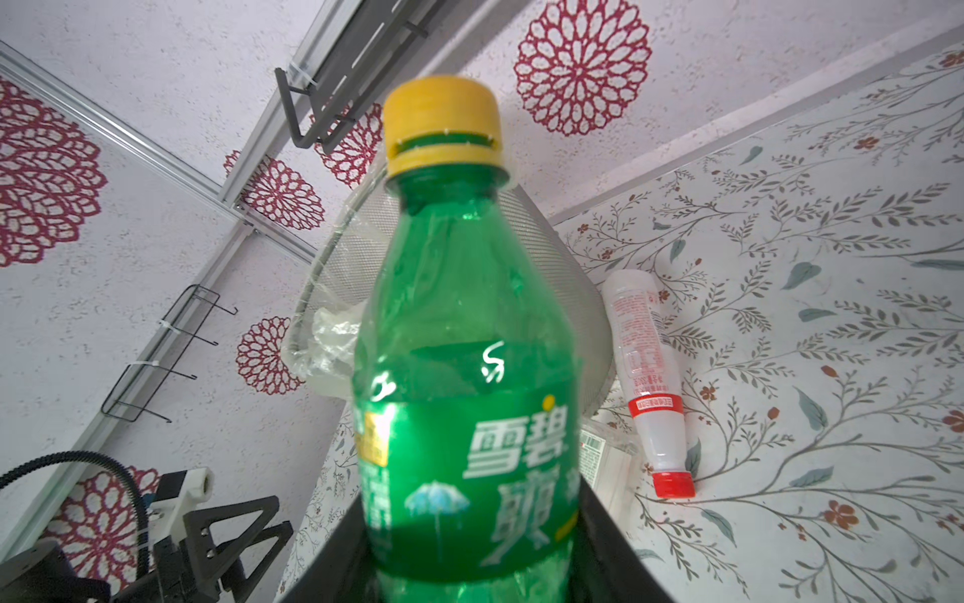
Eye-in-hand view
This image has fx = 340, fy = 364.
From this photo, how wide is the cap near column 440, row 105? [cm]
2.7 centimetres.
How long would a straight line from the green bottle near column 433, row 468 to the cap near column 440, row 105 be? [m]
0.069 metres.
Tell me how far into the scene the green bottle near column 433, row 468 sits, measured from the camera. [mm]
59 millimetres.
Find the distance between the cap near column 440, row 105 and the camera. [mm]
74 millimetres.
